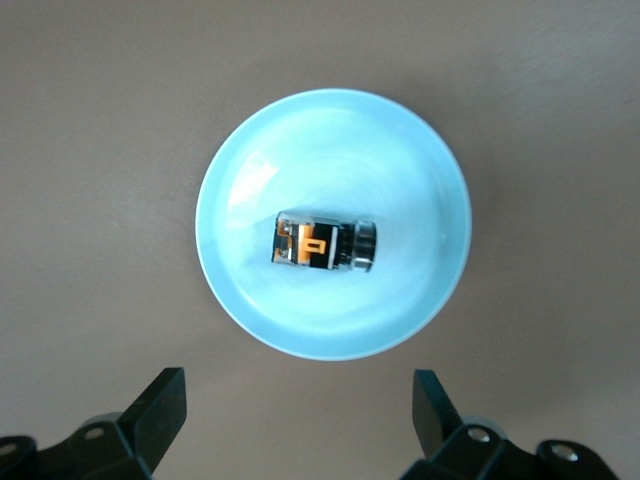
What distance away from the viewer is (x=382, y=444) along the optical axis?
31.6cm

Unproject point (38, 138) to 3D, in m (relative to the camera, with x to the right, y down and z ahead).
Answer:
(-0.192, -0.071, 0.259)

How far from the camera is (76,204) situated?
26.8 centimetres

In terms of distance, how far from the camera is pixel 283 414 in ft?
1.010

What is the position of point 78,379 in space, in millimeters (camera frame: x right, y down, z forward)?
(-189, 105, 297)

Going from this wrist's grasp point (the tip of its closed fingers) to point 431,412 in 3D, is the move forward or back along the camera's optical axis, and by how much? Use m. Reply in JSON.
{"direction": "back", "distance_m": 0.040}

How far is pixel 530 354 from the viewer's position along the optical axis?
301mm

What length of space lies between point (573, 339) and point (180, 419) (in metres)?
0.292

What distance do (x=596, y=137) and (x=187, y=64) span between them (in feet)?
0.923

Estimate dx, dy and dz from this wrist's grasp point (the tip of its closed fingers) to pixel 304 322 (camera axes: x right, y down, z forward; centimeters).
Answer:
(-0.3, -0.5, 11.9)

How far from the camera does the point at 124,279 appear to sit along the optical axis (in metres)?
0.281

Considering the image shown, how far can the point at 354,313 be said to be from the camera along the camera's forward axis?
284 millimetres

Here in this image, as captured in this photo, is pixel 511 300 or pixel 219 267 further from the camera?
pixel 511 300

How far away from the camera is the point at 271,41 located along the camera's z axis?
0.249m

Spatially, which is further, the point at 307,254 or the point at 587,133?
the point at 587,133

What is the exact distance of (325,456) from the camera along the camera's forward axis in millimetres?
317

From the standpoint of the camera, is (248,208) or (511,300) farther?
(511,300)

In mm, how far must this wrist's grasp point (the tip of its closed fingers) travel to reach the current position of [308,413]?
161

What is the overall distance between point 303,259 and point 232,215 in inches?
2.39

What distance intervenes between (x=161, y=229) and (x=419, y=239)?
182 mm

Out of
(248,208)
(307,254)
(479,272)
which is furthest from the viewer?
(479,272)

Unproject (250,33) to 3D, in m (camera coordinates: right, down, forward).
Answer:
(-0.047, -0.135, 0.247)

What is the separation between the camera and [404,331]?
278 millimetres

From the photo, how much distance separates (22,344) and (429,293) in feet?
1.004

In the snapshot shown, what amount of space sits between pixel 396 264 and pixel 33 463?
0.727 feet

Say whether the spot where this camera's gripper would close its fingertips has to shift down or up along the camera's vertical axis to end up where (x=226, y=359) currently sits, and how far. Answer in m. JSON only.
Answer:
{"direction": "down", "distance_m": 0.026}

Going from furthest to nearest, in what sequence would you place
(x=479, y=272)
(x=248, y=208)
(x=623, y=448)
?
(x=623, y=448)
(x=479, y=272)
(x=248, y=208)
